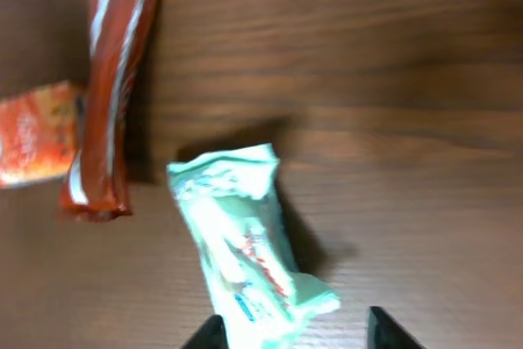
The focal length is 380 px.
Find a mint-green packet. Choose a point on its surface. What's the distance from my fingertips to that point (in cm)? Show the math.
Where the fingertips would meet: at (286, 346), depth ≈ 9.5 cm
Mint-green packet: at (269, 298), depth ≈ 18.4 cm
Forward = object depth − fingertip depth = 18.4 − 9.5 = 8.9 cm
Right of the fingertips ≈ -0.9 cm
Down from the fingertips ≈ 0.9 cm
Straight-line distance = √(forward² + right² + down²) = √(8.9² + (-0.9)² + 0.9²) = 9.0 cm
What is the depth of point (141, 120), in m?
0.243
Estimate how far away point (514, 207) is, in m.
0.193
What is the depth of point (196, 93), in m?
0.233
